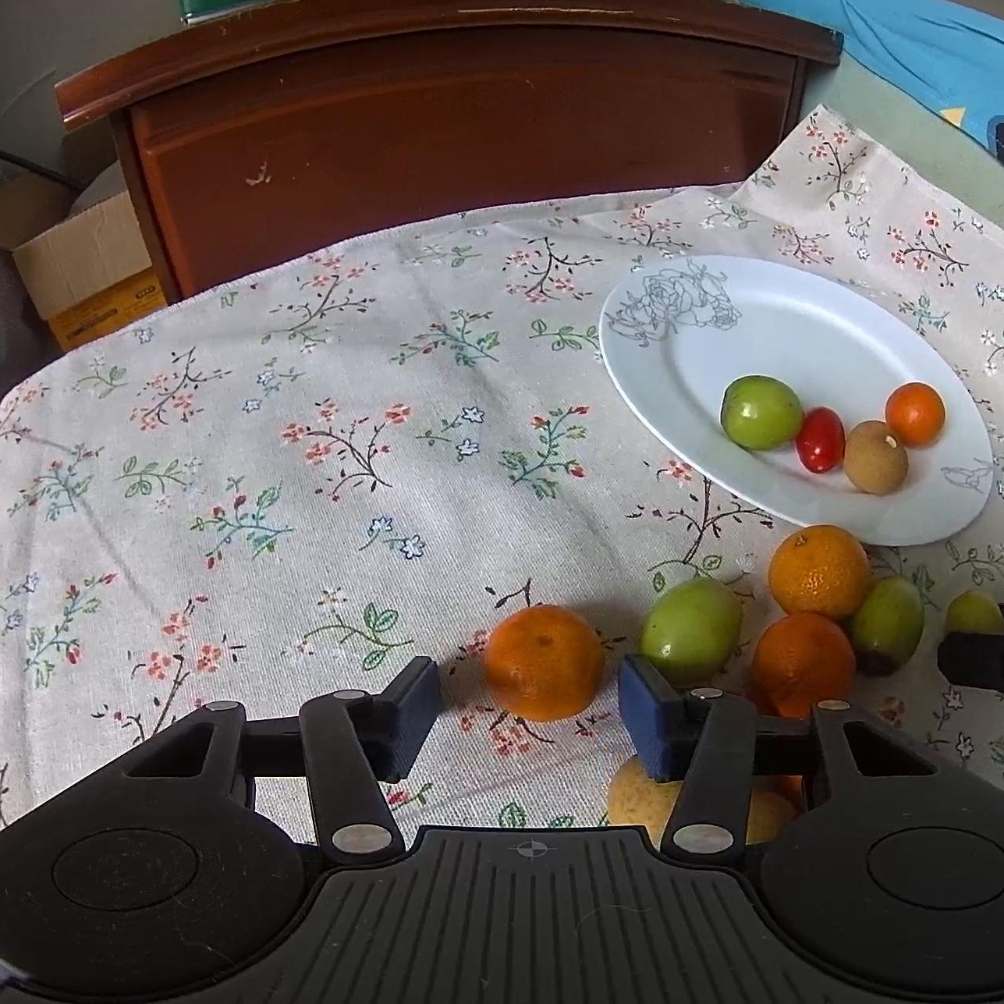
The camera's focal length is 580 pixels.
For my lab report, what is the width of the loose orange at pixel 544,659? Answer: Around 3.3 centimetres.
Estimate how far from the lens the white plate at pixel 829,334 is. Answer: Around 27.8 centimetres.
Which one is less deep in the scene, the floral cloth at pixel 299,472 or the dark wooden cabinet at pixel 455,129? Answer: The floral cloth.
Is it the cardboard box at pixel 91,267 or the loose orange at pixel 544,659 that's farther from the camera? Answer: The cardboard box.
